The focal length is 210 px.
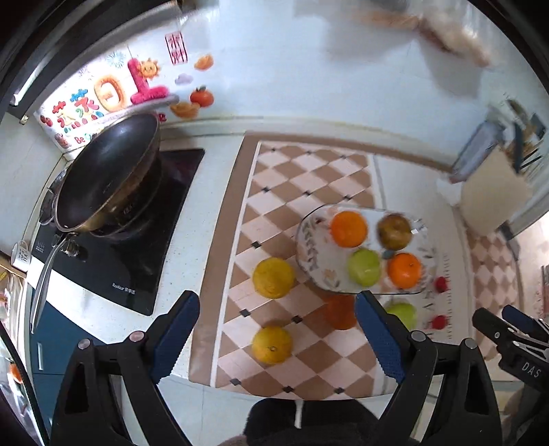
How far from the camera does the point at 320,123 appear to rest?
44.7 centimetres

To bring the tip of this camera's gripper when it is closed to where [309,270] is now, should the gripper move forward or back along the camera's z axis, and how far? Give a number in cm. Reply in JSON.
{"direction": "forward", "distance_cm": 19.0}

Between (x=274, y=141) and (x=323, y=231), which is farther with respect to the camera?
(x=274, y=141)

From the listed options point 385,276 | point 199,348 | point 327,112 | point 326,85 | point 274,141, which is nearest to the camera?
point 199,348

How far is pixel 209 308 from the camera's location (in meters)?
0.321

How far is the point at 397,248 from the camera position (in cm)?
31.1

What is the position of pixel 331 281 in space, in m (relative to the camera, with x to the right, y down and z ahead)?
(0.089, 0.077, 0.321)

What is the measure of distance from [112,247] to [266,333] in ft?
1.252

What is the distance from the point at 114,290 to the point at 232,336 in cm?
26.8

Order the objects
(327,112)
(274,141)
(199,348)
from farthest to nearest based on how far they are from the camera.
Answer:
(274,141)
(327,112)
(199,348)

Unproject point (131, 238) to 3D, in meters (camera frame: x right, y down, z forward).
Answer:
(-0.307, 0.012, 0.372)

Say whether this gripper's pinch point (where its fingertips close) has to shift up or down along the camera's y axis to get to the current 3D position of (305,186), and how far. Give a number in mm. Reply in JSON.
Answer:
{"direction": "up", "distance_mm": 130}

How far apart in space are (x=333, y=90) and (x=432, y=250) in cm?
38.6

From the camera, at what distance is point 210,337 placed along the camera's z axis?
0.300 m

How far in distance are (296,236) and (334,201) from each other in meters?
0.123

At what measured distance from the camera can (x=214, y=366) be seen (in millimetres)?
279

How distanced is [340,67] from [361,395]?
600mm

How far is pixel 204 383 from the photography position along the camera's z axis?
0.870 ft

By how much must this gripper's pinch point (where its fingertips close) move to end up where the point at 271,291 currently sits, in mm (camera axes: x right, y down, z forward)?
(-6, 46, 155)

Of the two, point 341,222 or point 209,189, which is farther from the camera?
point 209,189

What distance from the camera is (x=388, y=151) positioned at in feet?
1.521

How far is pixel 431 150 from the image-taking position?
0.431 metres

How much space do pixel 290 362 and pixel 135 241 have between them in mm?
377

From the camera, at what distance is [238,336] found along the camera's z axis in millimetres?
301

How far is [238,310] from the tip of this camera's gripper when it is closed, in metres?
0.218

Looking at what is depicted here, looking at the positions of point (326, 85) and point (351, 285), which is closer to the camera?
point (351, 285)

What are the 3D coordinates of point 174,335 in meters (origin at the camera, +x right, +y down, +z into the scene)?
(-0.046, 0.046, 0.079)
